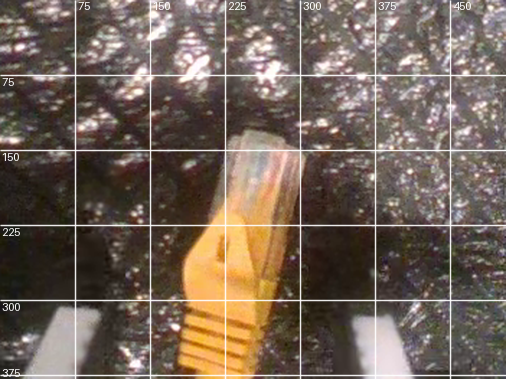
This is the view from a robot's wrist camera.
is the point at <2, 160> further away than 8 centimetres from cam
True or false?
True.
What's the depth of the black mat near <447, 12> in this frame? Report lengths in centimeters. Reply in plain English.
14.2 centimetres or so.
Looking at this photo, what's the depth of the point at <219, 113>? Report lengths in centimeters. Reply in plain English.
Depth: 13.7 centimetres.
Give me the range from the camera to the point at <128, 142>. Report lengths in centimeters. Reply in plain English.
It's roughly 13.5 centimetres from the lens.
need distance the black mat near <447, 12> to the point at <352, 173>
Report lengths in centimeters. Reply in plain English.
That's roughly 3.0 centimetres.
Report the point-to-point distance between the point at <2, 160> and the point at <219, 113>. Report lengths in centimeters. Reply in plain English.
3.4 centimetres or so.
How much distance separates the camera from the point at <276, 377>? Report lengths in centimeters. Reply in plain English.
Approximately 15.4 centimetres.
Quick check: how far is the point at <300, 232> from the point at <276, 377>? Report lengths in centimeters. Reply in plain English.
Roughly 2.6 centimetres.
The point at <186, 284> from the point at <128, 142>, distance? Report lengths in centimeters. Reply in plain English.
They're about 2.4 centimetres apart.
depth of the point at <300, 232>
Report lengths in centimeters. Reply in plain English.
Approximately 14.7 centimetres.
